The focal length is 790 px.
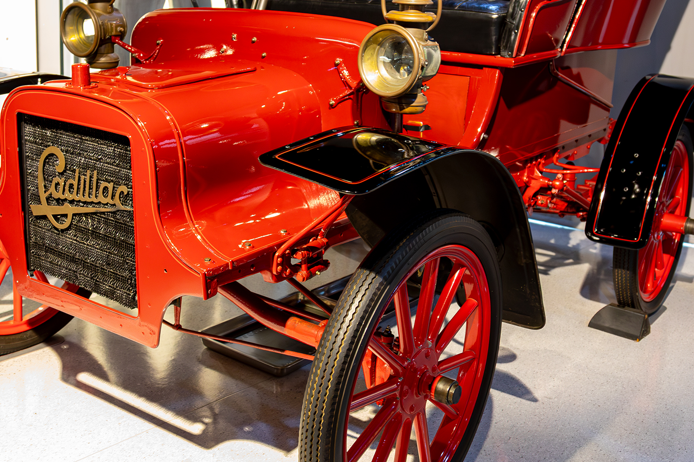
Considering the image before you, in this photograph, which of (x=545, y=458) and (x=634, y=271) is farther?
(x=634, y=271)

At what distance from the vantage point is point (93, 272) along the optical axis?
78.6 inches

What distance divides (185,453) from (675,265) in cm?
235

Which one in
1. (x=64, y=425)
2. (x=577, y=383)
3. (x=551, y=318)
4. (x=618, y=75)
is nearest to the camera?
(x=64, y=425)

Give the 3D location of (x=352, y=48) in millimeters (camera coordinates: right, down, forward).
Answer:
(14, -513, 2212)

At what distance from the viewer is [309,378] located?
1604 millimetres

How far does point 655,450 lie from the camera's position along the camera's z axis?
2406 millimetres

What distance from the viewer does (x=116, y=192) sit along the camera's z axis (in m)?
1.89

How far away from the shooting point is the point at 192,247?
1838 millimetres

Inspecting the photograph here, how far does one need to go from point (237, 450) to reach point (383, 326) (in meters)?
0.94

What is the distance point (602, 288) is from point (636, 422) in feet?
3.86

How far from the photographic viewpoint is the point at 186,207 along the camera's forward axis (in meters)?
1.88

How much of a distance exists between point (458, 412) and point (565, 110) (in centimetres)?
146

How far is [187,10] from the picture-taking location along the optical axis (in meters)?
2.47

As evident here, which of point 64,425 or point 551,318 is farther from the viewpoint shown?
point 551,318

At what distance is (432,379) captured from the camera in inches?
76.4

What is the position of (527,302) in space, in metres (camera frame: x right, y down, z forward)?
(0.48, 0.19, 2.16)

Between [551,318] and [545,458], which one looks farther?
[551,318]

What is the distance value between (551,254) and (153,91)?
2.68m

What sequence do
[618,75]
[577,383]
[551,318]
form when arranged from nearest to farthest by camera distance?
[577,383] → [551,318] → [618,75]

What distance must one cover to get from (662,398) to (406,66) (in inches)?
59.3

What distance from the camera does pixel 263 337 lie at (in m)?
2.78

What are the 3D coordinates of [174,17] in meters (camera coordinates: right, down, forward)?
(-0.55, -0.68, 2.45)
